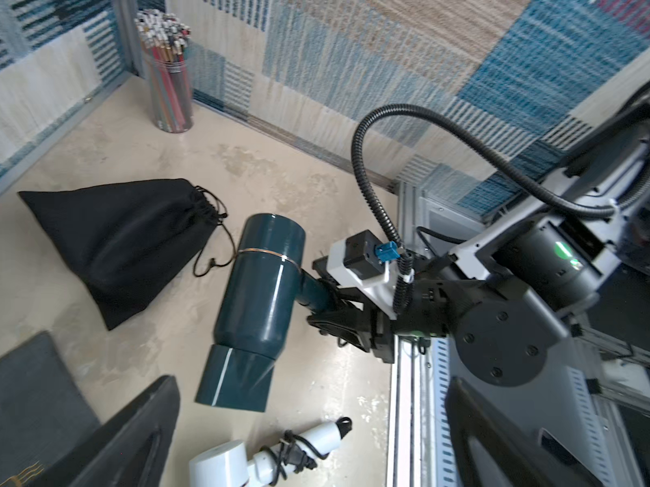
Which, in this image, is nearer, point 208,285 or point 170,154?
point 208,285

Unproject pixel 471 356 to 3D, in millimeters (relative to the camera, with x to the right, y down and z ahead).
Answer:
(114, 83, 221)

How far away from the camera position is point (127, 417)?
68 mm

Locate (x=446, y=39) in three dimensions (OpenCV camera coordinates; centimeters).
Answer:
(21.5, -34.2, 48.7)

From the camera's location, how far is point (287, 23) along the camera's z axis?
520 millimetres

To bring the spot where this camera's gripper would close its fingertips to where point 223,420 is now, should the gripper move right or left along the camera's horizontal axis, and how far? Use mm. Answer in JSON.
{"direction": "left", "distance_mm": 141}

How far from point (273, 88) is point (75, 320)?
560mm

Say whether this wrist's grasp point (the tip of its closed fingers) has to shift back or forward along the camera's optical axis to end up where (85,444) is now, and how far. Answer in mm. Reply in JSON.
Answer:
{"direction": "back", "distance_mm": 37}

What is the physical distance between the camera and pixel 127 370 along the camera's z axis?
371mm

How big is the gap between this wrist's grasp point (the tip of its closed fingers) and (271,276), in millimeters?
140

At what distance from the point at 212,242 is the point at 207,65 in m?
0.414

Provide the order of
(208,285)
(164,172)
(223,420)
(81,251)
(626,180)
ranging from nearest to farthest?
(626,180) < (81,251) < (223,420) < (208,285) < (164,172)

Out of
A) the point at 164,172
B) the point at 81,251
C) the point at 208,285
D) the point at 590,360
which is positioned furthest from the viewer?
the point at 590,360

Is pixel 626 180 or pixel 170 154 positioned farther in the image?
pixel 170 154

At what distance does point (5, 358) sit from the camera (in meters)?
0.328

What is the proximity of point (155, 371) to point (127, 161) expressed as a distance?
0.368 metres

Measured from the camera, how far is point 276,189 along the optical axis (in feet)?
1.980

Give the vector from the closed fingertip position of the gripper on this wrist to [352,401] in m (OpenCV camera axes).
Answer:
(0.047, 0.197, 0.365)

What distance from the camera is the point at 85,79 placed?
0.527m

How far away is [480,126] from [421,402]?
538 mm

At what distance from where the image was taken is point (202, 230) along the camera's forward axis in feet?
1.443

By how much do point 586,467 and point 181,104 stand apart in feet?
3.413

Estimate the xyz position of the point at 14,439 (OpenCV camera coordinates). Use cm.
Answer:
(-35.7, 21.2, 30.3)

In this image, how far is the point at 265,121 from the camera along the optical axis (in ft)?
2.299

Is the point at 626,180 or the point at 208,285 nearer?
the point at 626,180

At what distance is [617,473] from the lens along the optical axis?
582 mm

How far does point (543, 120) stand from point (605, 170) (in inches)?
14.22
